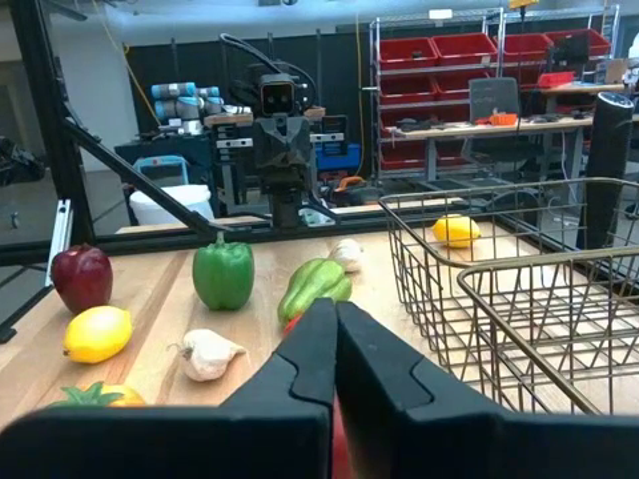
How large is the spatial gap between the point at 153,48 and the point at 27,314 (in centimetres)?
489.4

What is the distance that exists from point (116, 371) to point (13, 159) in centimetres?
66.2

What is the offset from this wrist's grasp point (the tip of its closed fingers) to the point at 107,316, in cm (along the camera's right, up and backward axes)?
(-22.2, -5.9, -31.9)

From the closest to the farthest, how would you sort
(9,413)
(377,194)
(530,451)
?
(530,451) → (9,413) → (377,194)

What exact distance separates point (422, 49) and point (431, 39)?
0.124m

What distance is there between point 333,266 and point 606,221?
70.74 inches

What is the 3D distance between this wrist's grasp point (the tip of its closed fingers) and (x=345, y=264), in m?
0.484

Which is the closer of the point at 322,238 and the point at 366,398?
the point at 366,398

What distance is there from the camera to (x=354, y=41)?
4.425m

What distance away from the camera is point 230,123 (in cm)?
273.0

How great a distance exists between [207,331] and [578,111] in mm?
4234

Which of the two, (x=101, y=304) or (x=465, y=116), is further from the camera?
(x=465, y=116)

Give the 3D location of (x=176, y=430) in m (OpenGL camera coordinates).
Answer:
(-0.012, -0.015, -0.034)

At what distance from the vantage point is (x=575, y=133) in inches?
139.66

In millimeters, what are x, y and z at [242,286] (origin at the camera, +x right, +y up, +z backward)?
(-90, -55, -502)

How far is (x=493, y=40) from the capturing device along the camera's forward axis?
14.336ft

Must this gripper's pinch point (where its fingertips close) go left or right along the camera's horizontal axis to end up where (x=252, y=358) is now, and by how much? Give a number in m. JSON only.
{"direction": "left", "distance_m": 0.072}

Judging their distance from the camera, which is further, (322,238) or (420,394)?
(322,238)

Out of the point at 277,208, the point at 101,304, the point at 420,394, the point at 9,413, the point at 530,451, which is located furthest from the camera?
the point at 277,208

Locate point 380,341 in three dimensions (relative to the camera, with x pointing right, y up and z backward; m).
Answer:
(0.011, -0.019, -0.081)

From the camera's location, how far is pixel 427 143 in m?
3.525

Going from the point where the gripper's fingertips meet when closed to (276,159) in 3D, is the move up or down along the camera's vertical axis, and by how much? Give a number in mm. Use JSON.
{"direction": "up", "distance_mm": 123}

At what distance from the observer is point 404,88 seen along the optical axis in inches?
172.21

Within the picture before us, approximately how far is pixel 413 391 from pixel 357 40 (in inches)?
190.00

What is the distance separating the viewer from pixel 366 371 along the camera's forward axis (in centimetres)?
7.4

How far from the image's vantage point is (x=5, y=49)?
3.975 meters

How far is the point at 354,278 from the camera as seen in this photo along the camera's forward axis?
1.940ft
